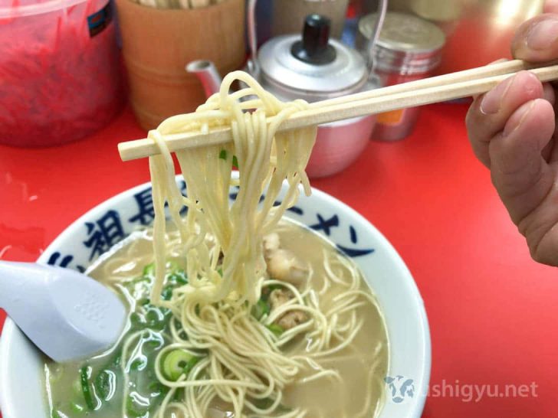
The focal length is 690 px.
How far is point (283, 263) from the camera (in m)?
0.47
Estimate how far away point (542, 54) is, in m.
0.38
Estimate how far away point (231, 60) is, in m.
0.57
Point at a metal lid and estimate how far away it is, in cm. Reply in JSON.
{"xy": [310, 73], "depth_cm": 51.3}
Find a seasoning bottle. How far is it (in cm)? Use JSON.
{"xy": [401, 62], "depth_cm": 56.0}
